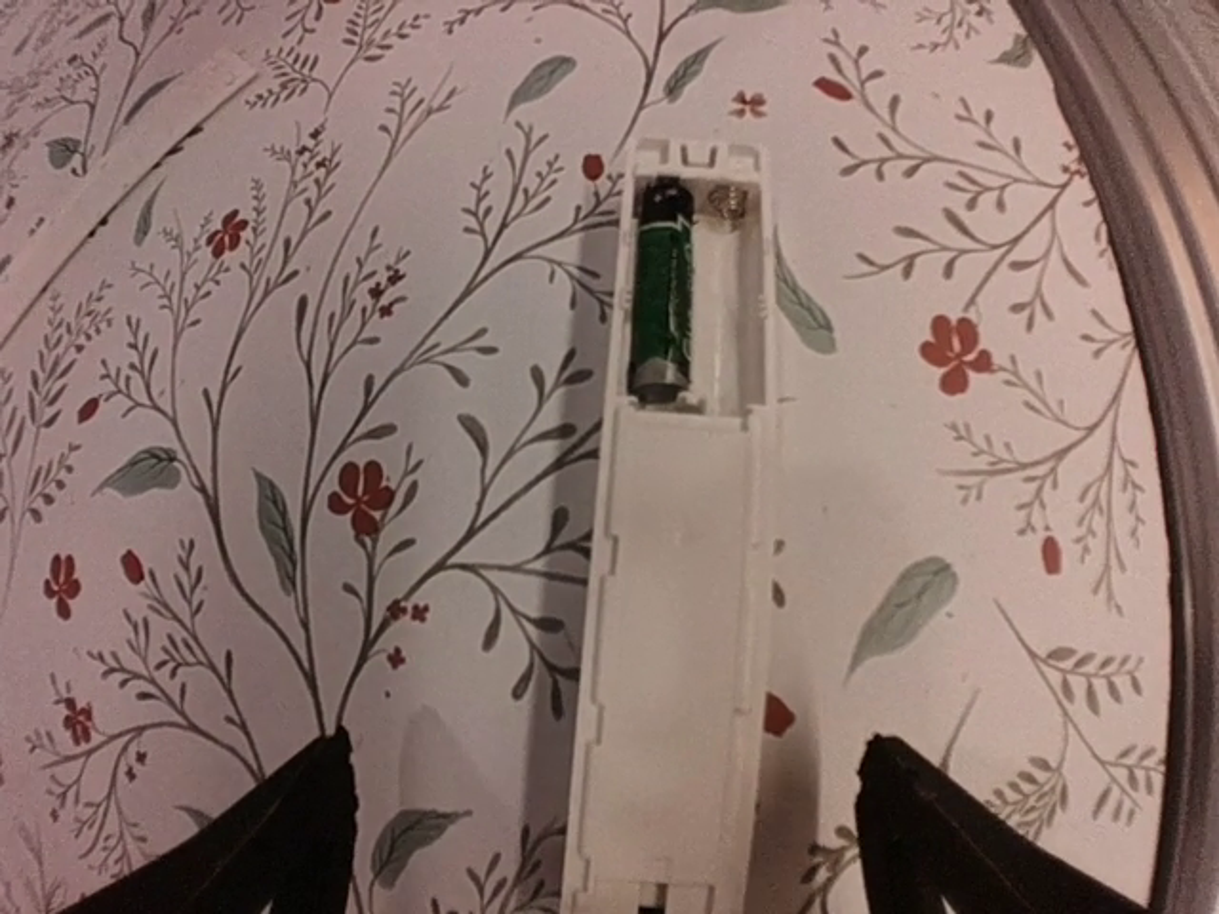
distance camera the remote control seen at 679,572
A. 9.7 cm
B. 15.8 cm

A.

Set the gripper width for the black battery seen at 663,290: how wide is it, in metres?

0.010 m

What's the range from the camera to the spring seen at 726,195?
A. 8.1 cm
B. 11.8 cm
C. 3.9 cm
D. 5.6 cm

B.

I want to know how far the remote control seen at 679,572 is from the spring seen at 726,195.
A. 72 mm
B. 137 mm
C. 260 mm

A.

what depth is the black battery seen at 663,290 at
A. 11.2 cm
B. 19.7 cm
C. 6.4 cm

A.

